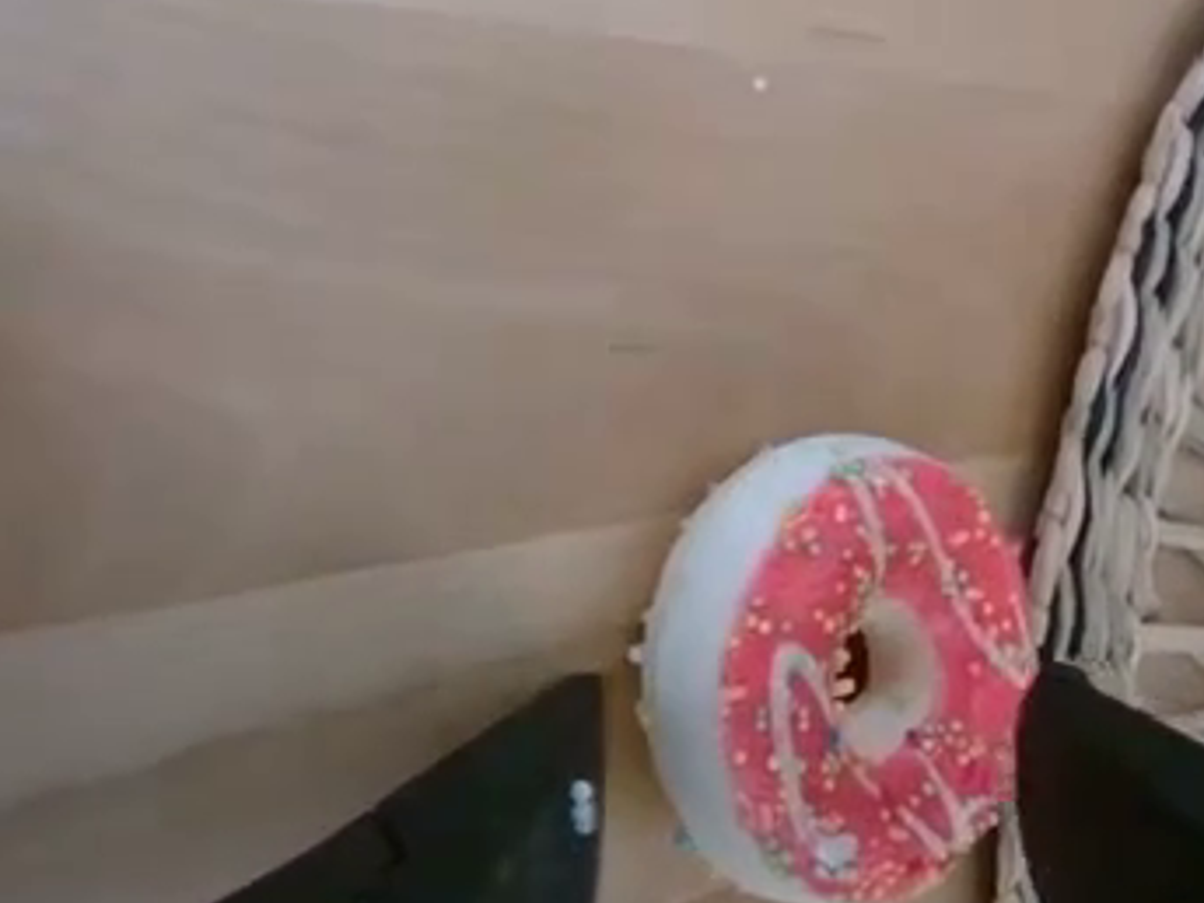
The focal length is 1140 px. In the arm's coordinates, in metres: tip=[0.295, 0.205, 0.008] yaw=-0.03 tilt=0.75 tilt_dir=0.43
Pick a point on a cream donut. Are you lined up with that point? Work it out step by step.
Cream donut: pixel (838, 652)
Going straight down, the gripper lands at: (776, 717)
Gap right in the image ≈ 0.005 m
Gap up in the image ≈ 0.006 m
Image right, in the arm's axes = (cos(yaw), sin(yaw)) = (cos(-0.03), sin(-0.03)) = (1.000, -0.030)
Image up, in the arm's axes = (-sin(yaw), cos(yaw)) = (0.030, 1.000)
Move = gap right · image right + gap up · image up = 0.005 · (1.000, -0.030) + 0.006 · (0.030, 1.000) = (0.005, 0.006) m
New position = tip + move = (0.295, 0.205) + (0.005, 0.006) = (0.300, 0.211) m
Distance to move = √(0.005² + 0.006²) = 0.008 m
Lined up (within 0.02 m)? 0.008 < 0.02, so yes
